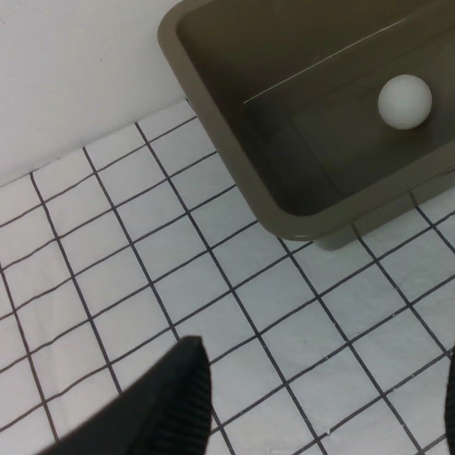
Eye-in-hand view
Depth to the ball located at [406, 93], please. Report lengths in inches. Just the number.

16.7

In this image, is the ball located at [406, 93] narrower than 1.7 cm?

no

